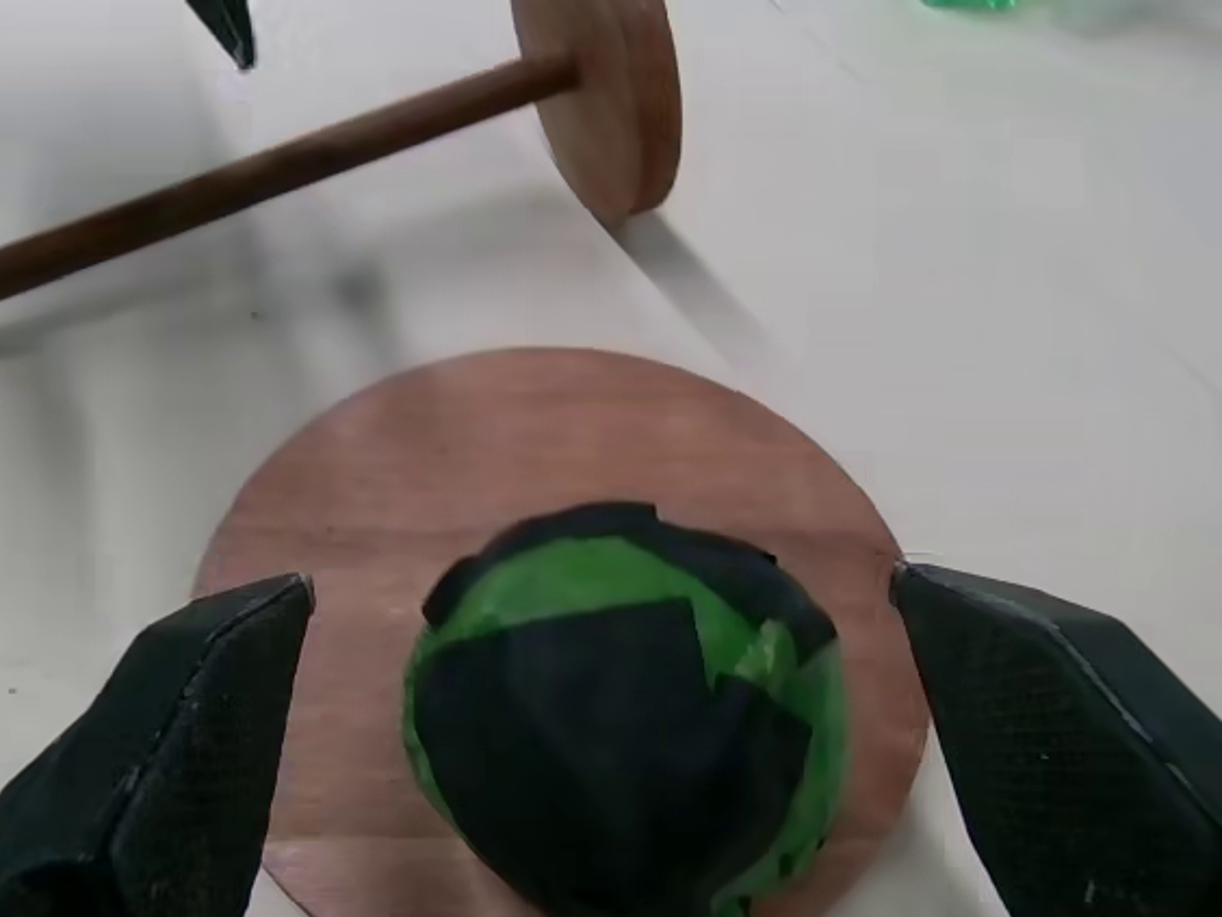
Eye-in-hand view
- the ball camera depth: 9.4 cm.
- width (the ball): 5.7 cm.
